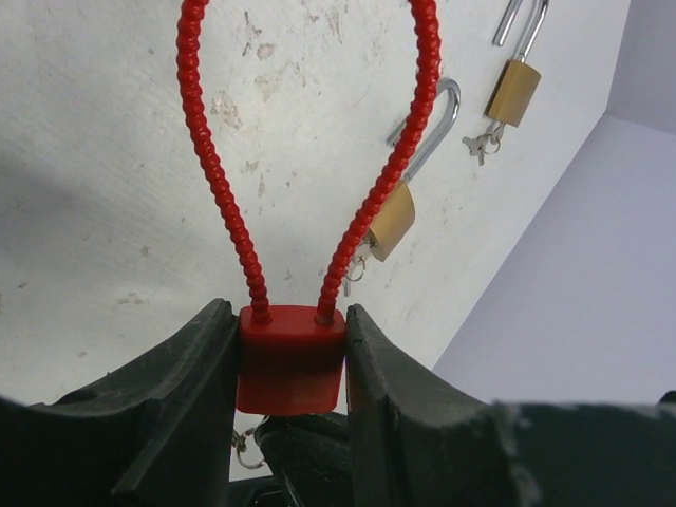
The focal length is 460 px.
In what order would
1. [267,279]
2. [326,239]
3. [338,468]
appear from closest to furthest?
[338,468] → [267,279] → [326,239]

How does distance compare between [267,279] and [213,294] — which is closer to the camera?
[213,294]

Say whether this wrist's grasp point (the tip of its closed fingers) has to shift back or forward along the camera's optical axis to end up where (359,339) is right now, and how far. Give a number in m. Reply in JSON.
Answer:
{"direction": "back", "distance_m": 0.041}

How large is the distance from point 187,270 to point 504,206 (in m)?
0.490

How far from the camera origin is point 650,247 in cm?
75.5

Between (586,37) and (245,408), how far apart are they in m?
0.587

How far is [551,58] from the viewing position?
0.486 m

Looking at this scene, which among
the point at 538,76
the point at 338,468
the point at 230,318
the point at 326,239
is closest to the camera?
the point at 230,318

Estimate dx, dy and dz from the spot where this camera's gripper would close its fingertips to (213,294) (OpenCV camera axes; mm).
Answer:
(-56, 5, 109)

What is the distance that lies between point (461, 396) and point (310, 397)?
75 millimetres

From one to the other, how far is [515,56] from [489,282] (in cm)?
43.1

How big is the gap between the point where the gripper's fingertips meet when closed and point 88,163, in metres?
0.097

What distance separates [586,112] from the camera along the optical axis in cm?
70.6

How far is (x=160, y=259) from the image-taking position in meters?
0.216

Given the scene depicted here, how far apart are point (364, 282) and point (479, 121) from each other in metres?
0.179

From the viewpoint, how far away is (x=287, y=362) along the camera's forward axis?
0.134 meters

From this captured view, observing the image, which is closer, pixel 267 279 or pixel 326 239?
pixel 267 279

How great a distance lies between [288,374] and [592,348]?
0.733 m

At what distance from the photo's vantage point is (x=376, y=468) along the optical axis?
70mm

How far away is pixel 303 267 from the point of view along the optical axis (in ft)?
1.039

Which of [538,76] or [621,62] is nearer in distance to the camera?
[538,76]

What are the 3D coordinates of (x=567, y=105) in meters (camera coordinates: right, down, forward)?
(0.297, -0.192, 0.613)

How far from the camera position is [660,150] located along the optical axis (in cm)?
80.1

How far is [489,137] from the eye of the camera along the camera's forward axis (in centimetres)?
45.0

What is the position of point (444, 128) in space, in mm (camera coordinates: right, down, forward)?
(83, -98, 367)

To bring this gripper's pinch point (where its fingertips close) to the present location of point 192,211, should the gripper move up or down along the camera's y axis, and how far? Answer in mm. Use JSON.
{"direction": "up", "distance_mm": 39}

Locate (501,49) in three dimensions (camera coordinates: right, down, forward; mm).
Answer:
(135, -169, 389)
